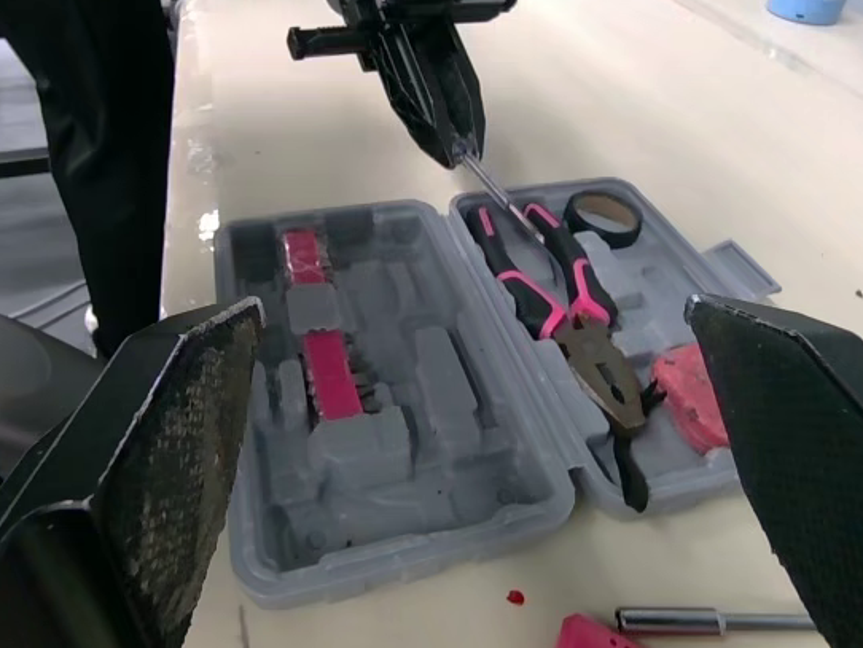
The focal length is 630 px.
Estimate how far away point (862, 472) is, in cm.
6.3
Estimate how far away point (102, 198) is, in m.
0.826
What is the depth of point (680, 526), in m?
0.227
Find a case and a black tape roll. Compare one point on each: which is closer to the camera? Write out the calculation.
Case: at (481, 437), depth ≈ 24.3 cm
Black tape roll: at (609, 215), depth ≈ 35.9 cm
Compare the depths: 24.3 < 35.9
Answer: case
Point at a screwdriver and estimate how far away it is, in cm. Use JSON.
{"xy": [464, 155], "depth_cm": 28.7}
